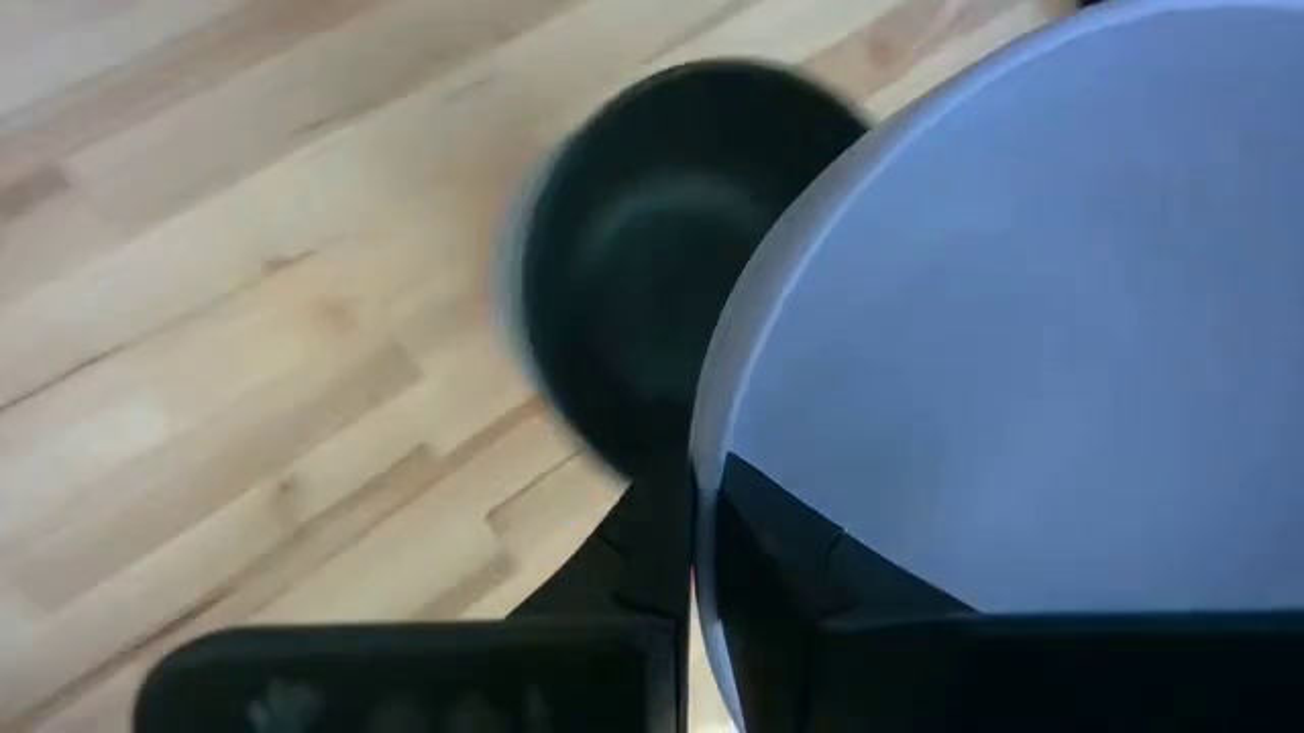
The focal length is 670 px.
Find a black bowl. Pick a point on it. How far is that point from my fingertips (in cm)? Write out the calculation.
Where the fingertips would meet: pixel (715, 477), depth ≈ 10.9 cm
Black bowl: pixel (636, 216), depth ≈ 26.3 cm
Ahead = object depth − fingertip depth = 26.3 − 10.9 = 15.4 cm
Right of the fingertips ≈ -1.6 cm
Down from the fingertips ≈ -7.7 cm
Total distance = √(ahead² + right² + down²) = √(15.4² + (-1.6)² + (-7.7)²) = 17.3 cm
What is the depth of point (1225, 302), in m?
0.130
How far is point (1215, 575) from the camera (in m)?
0.140
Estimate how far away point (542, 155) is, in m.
0.381
